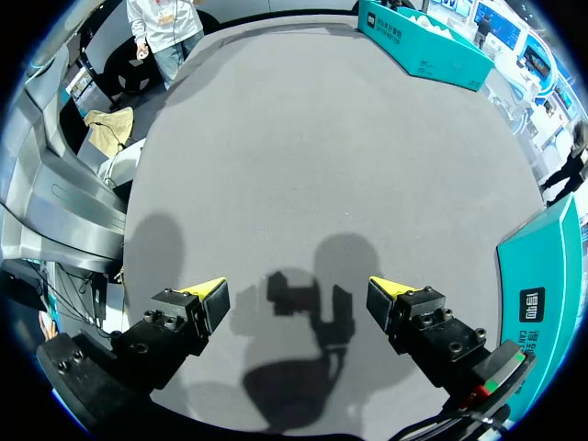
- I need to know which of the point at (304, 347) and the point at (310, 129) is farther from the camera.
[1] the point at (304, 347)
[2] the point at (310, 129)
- [2] the point at (310, 129)
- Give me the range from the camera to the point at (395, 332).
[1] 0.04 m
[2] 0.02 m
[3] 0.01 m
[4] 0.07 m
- [4] 0.07 m
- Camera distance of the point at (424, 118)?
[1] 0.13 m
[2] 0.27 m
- [2] 0.27 m
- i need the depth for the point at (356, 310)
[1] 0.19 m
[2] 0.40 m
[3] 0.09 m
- [1] 0.19 m
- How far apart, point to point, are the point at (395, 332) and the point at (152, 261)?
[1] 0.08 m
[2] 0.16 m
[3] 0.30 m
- [3] 0.30 m
